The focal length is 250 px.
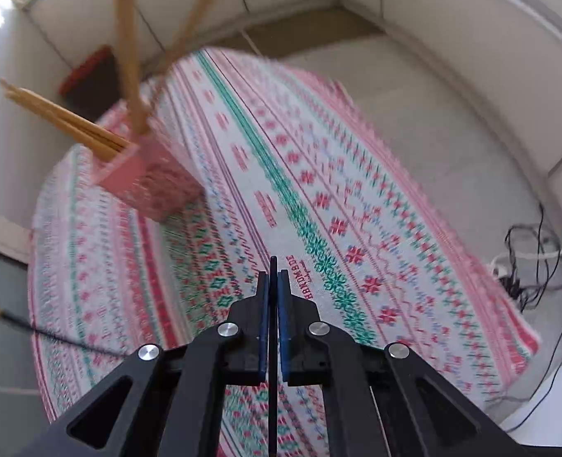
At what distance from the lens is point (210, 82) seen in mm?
317

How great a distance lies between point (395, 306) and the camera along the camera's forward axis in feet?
0.542

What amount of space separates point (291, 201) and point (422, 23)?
722 mm

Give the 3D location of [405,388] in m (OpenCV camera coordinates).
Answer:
(0.033, 0.042, 0.051)

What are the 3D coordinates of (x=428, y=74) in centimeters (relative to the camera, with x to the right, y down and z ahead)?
(45.6, -46.2, 57.0)

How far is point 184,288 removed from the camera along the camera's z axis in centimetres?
20.8

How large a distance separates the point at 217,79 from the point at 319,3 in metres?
0.996

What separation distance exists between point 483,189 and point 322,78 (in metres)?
0.426

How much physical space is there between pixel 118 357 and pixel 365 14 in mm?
1214

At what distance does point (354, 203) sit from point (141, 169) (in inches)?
7.53

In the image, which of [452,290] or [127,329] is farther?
[127,329]

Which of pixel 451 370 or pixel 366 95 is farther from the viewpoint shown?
pixel 366 95

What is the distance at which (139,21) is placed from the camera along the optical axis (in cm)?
64.4

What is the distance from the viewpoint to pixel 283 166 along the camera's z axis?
23.1 centimetres

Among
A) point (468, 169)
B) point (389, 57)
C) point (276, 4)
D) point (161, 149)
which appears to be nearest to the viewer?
point (161, 149)

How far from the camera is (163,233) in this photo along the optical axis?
23.5 cm

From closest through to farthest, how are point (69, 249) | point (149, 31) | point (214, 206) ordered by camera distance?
point (214, 206), point (69, 249), point (149, 31)

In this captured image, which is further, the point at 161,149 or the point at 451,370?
the point at 161,149

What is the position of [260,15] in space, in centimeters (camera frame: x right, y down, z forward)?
(-8.2, -93.3, 82.1)

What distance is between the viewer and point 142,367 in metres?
0.056

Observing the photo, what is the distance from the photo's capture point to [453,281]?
0.159 m

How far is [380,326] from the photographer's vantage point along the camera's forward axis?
16.3 cm

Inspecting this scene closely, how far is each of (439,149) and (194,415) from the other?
2.046ft
